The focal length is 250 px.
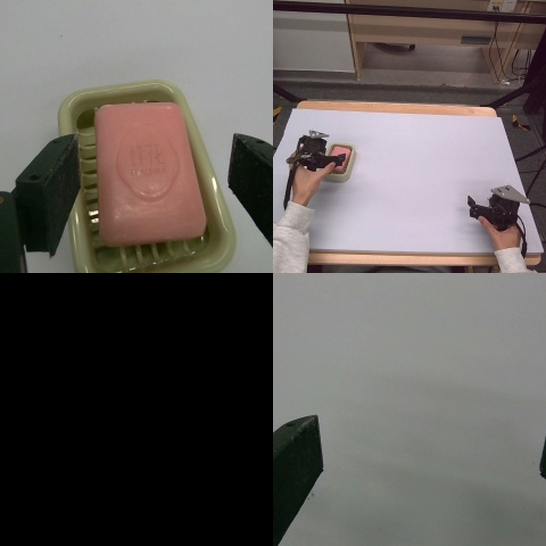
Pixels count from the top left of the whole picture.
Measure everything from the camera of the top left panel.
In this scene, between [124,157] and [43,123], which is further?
[43,123]

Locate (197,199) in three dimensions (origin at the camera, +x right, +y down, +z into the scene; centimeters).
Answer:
(3.0, 3.1, 12.2)

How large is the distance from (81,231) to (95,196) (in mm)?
24

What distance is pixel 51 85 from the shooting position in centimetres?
19.8

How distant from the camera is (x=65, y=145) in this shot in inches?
3.47

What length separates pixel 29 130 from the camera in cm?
18.0

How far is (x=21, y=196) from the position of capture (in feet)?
0.219

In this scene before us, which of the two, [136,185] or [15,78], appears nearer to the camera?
[136,185]

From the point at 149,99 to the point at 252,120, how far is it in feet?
0.286

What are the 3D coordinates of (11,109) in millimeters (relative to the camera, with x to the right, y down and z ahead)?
(-96, -21, 186)

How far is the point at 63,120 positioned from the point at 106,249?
0.257ft

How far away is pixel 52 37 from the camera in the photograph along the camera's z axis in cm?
22.1

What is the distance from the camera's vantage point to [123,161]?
124mm

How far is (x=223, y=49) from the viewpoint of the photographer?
22.9cm

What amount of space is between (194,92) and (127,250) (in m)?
0.134

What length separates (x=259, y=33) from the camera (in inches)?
9.52
